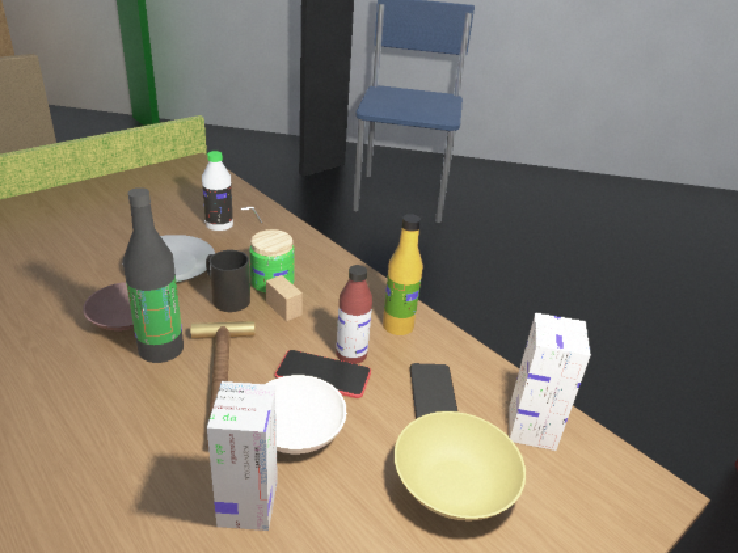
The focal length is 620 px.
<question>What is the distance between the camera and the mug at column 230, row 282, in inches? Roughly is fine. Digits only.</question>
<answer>45</answer>
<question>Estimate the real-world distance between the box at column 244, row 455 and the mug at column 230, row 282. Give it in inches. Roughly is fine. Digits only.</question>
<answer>18</answer>
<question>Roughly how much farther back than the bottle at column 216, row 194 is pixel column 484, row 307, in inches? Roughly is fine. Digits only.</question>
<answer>36</answer>
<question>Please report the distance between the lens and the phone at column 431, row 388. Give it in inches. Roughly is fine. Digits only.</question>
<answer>41</answer>
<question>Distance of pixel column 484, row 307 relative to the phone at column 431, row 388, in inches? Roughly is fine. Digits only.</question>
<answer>51</answer>
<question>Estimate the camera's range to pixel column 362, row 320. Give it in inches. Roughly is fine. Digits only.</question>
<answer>40</answer>
